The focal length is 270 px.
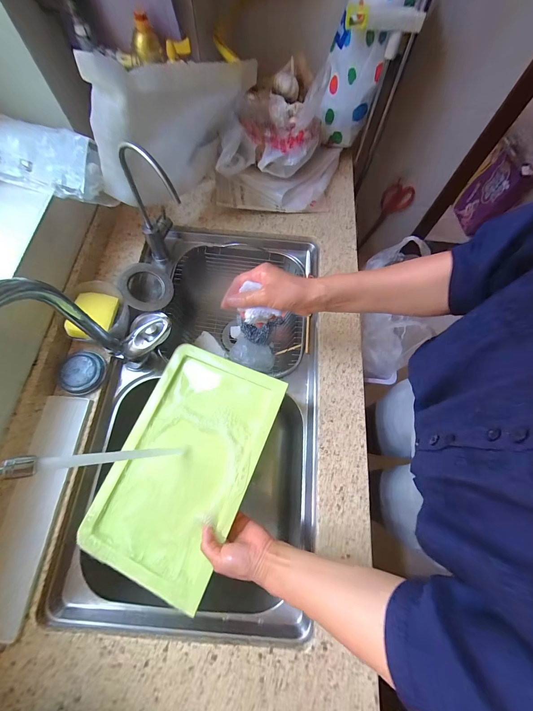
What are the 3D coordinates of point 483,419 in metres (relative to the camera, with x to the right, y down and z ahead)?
(0.188, 0.055, 0.236)

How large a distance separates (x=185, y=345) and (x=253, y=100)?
572 millimetres

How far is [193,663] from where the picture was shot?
1.257 ft

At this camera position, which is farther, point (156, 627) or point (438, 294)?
point (156, 627)

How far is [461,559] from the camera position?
228 mm

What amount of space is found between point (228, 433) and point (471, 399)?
0.335 metres

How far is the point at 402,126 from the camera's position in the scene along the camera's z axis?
76.8 cm

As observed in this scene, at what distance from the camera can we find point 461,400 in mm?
267

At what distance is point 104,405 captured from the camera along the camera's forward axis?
0.526m

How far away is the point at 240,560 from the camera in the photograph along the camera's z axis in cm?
37.7

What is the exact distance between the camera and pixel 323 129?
69.6 cm

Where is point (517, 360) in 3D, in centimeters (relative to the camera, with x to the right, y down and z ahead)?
(20.6, 0.4, 22.3)

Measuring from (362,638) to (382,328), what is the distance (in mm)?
482

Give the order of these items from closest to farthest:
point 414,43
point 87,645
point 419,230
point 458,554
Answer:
1. point 458,554
2. point 87,645
3. point 414,43
4. point 419,230

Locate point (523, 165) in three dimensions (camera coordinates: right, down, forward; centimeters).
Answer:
(140.2, -103.7, 148.4)

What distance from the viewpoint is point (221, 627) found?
416 mm

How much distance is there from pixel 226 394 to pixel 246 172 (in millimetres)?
544

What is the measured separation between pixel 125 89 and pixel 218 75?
0.721 feet

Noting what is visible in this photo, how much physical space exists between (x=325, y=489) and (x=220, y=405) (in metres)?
0.229

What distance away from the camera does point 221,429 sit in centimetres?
45.6

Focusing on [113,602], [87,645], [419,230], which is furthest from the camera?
[419,230]

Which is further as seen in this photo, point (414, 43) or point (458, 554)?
point (414, 43)
